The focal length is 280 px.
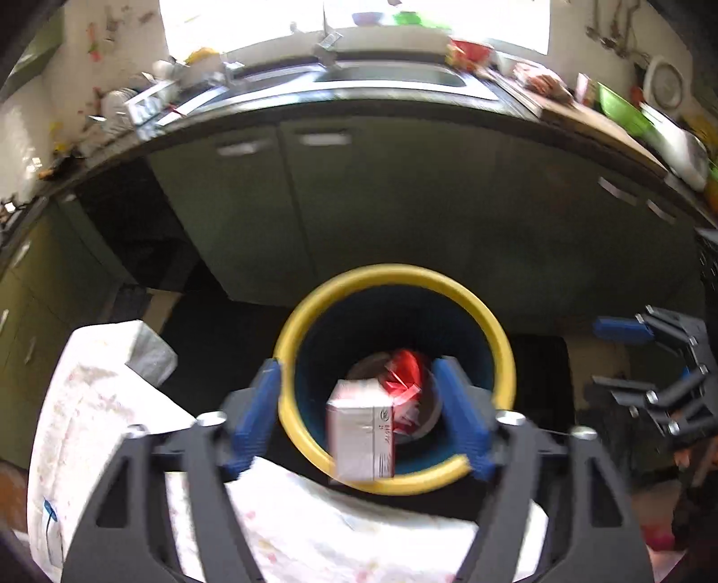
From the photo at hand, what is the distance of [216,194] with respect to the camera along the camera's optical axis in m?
0.563

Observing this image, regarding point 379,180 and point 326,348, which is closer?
point 326,348

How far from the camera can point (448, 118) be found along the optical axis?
13.69 inches

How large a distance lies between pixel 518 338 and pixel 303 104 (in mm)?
991

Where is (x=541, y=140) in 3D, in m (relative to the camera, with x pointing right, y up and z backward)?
(0.307, 0.257, -0.325)

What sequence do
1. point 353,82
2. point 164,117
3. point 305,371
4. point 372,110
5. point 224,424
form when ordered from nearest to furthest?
point 224,424 → point 305,371 → point 372,110 → point 353,82 → point 164,117

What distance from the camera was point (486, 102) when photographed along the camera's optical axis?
0.337 m

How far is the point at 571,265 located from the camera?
0.535 m

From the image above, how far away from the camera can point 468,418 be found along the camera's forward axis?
0.076 metres

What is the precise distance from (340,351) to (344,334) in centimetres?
2.8

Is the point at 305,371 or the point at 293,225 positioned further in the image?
the point at 293,225

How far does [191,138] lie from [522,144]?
24.66 inches

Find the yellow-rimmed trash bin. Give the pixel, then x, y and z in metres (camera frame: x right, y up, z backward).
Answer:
[395,274], at (0.043, 0.024, -0.298)

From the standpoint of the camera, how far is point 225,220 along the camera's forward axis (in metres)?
0.638

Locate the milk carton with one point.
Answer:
(361, 433)

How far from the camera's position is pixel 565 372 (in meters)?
0.802

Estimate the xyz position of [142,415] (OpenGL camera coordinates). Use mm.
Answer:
(-196, -110, -179)

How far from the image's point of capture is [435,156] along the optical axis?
0.414m

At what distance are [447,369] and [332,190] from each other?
48.7 cm
